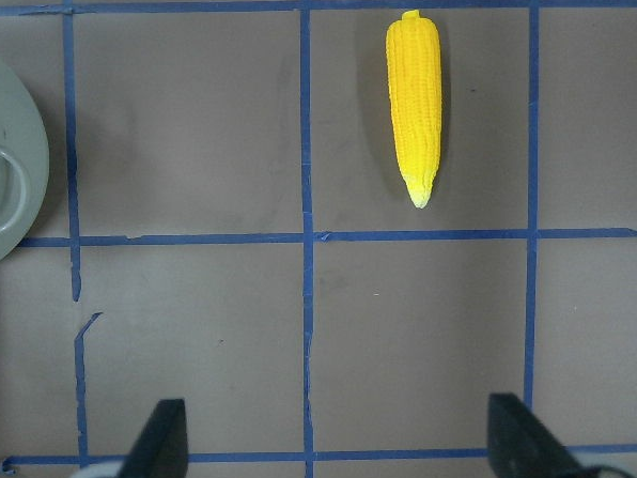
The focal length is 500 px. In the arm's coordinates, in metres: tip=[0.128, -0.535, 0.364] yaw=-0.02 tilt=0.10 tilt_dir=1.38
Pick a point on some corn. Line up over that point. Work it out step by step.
Corn: at (413, 41)
Going straight down, the gripper lands at: (306, 282)
Error right in the image: about 0.105 m
Error up in the image: about 0.233 m
Image right, in the arm's axes = (cos(yaw), sin(yaw)) = (cos(-0.02), sin(-0.02)) = (1.000, -0.020)
Image up, in the arm's axes = (-sin(yaw), cos(yaw)) = (0.020, 1.000)
Move = error right * image right + error up * image up = 0.105 * (1.000, -0.020) + 0.233 * (0.020, 1.000) = (0.110, 0.231) m
New position = tip + move = (0.128, -0.535) + (0.110, 0.231) = (0.238, -0.304) m
Distance to move = sqrt(0.110^2 + 0.231^2) = 0.256 m
Lined up to begin with (within 0.02 m)? 0.256 >= 0.02, so no
